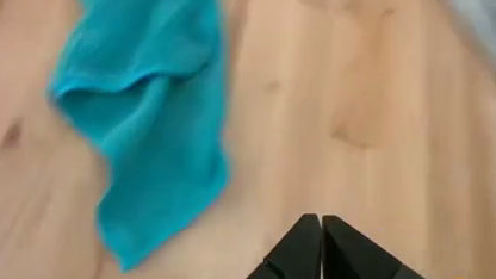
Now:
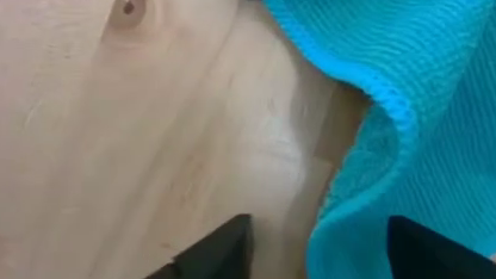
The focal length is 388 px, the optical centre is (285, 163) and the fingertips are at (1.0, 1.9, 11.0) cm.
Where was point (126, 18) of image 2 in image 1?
[11, 141]
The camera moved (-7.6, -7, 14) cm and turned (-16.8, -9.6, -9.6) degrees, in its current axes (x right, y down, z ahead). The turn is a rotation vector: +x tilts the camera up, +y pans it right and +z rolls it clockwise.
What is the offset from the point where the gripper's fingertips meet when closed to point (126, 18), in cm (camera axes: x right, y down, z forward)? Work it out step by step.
Same point in image 1: (11, 141)
Lens distortion: small
Corrected for the turn = (11, 141) rotated by (16.8, 9.6, 9.6) degrees = (99, -11)
Parallax in y = -11 - 18 = -29 px
Pixels from centre = -11 - 163 = -174 px
Depth = (focal length * move down - pixels from centre * move ahead) / parallax = (388 * (-7) - (-174) * 14) / (-29) = (-2716 - (-2436)) / (-29) = -280 / (-29) = 9.7 cm
Right of the camera = (x - centre x) * depth / focal length = (126 - 285) * 9.7 / 388 = -4.0 cm
Down from the camera = (y - centre y) * depth / focal length = (18 - 163) * 9.7 / 388 = -3.6 cm
Offset = (right, down, depth) - fingertips = (-4.0, -3.6, 9.7) - (1.0, 1.9, 11.0) = (-5.0, -5.5, -1.3) cm
If I closed now, would that point be between the fingertips? no
